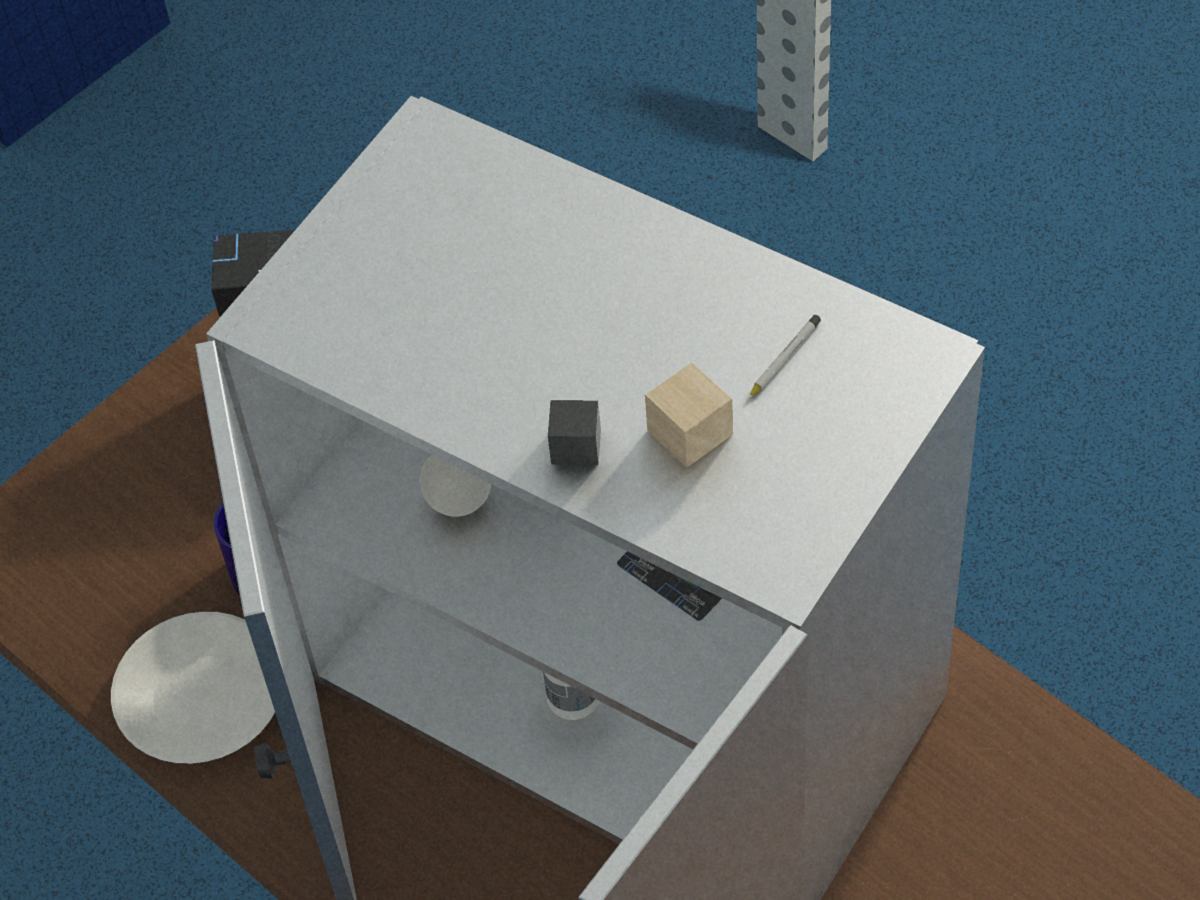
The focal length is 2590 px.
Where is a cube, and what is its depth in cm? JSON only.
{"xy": [689, 414], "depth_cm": 177.2}
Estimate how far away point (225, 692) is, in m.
2.295
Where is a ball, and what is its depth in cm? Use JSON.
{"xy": [451, 488], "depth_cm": 203.7}
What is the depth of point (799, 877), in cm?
201.3
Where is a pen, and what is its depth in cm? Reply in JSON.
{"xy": [785, 354], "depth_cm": 184.1}
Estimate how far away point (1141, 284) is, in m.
3.656
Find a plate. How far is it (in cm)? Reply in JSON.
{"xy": [191, 689], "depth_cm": 229.8}
